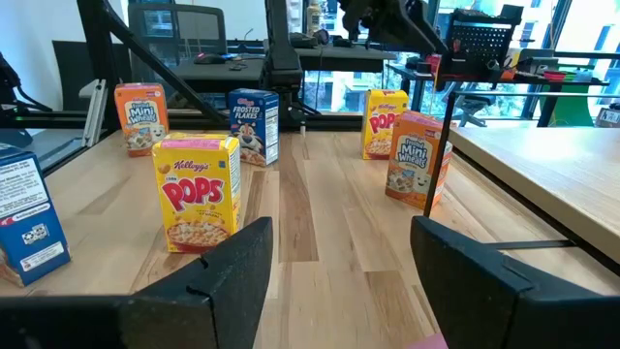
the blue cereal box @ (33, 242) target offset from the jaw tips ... 10.7 in left, 4.1 in down and 5.9 in forward
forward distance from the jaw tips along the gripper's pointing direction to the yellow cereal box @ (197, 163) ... 7.4 in
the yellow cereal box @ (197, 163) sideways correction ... 4.9 in left
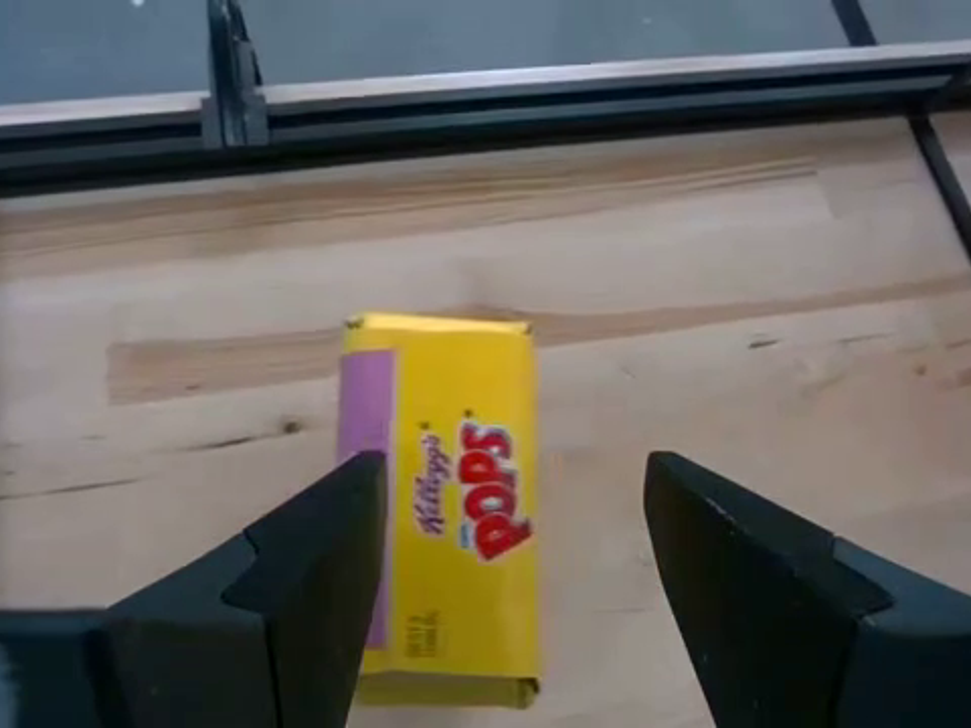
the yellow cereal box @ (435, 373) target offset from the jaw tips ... 0.6 in left, 0.4 in up and 1.1 in forward
